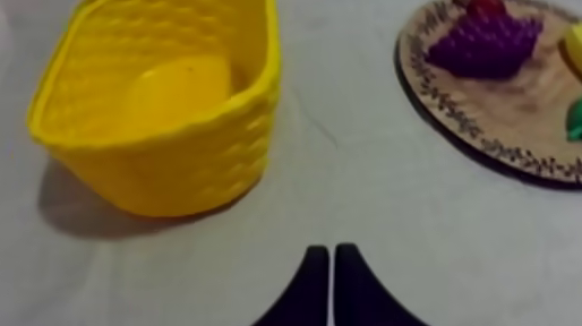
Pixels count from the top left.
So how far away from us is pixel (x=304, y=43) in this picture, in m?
0.48
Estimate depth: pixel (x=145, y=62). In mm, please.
448
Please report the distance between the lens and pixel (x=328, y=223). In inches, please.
13
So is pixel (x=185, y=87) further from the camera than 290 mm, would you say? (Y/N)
Y
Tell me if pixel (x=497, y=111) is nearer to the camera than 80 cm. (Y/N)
Y
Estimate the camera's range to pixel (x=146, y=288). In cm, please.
30
